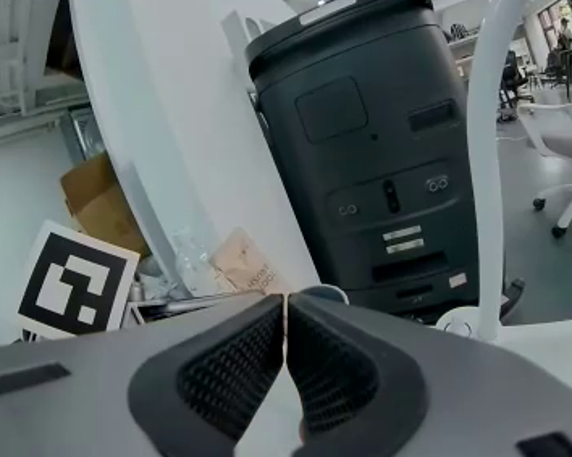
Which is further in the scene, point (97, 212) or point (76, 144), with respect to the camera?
point (76, 144)

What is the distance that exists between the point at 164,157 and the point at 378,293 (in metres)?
0.654

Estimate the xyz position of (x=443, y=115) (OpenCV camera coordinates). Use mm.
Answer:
(358, -241, 452)

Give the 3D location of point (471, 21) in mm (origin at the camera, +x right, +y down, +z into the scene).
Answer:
(3824, -3990, 3089)

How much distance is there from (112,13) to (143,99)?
0.691 feet

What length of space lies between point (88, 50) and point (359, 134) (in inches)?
57.69

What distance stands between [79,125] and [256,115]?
6.425 ft

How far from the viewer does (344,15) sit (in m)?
0.377

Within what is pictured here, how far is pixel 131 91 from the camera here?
375mm

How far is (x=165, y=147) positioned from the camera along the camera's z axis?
39.4 cm

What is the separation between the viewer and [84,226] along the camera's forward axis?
1.157 m

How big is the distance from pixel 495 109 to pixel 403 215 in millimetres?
534

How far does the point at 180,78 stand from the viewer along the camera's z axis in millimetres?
376

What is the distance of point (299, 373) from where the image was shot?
10.3 centimetres

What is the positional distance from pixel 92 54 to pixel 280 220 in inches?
54.51

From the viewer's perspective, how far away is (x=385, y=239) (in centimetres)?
61.8

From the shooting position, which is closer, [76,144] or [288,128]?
[288,128]

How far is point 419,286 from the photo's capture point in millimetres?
652

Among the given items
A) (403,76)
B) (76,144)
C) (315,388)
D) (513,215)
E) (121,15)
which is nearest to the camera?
(315,388)

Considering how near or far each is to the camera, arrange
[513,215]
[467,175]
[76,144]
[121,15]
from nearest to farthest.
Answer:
[121,15] < [467,175] < [513,215] < [76,144]

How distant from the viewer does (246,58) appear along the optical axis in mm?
492

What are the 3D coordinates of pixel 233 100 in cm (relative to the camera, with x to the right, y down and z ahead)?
(-11.8, -27.8, 48.3)

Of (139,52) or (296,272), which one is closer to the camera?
(139,52)
